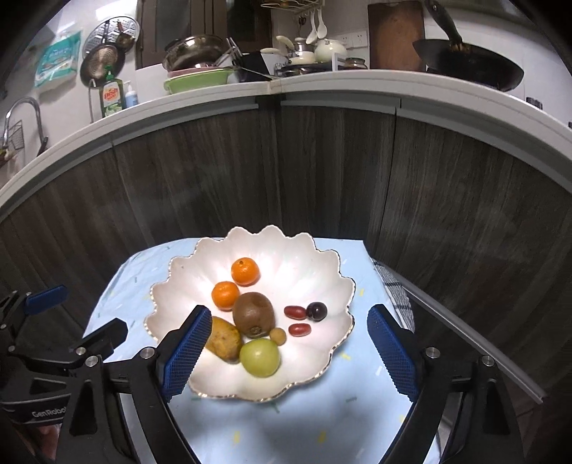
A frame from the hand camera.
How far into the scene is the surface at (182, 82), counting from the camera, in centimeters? 55.7 centimeters.
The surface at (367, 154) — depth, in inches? 14.6 inches.
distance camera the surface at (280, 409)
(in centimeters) 20.4 centimeters.
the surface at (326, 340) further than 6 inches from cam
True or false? True.
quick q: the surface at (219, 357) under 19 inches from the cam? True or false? True.
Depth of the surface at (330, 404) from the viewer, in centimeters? 20.4 centimeters.
